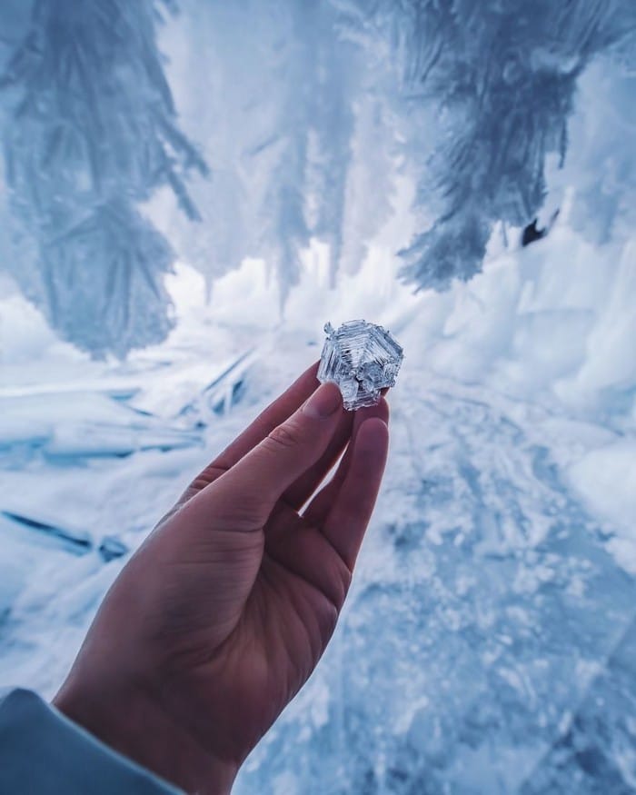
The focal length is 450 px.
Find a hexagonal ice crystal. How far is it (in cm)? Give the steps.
Pixel: (360, 362)
Edges: (352, 320), (367, 405)
Size in pixels = √((367 − 352)² + (405 − 320)²) = 86 px
Physical size ≈ 3.3 cm
Distance = focal length × physical size ÷ size in pixels = 450 × 3.3 ÷ 86 = 17.3 cm
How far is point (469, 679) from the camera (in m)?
0.232
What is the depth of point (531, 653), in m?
0.242
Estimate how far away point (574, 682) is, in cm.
22.8
